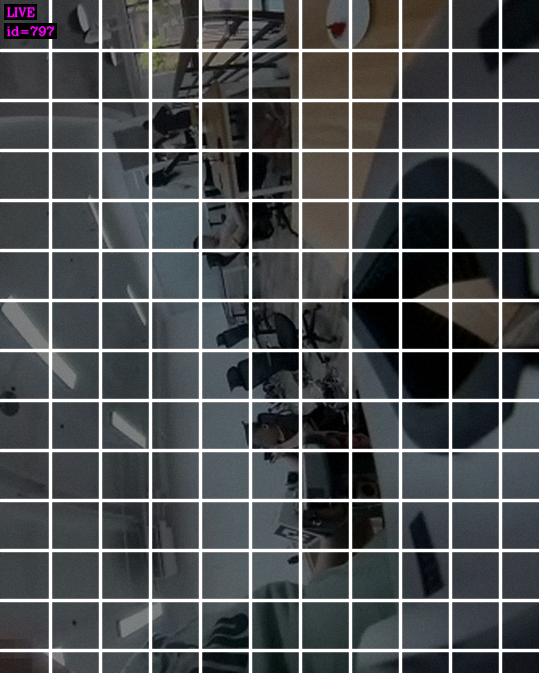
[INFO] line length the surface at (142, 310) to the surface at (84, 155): 4.04 m.
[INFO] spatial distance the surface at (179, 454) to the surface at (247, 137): 5.99 m.
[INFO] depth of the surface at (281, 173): 2.39 m.
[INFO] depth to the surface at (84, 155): 3.19 m.
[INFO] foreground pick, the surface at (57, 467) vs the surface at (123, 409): The surface at (57, 467).
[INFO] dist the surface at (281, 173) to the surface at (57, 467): 4.61 m.
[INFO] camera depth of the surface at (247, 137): 2.84 m.
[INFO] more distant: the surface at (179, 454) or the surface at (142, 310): The surface at (142, 310).
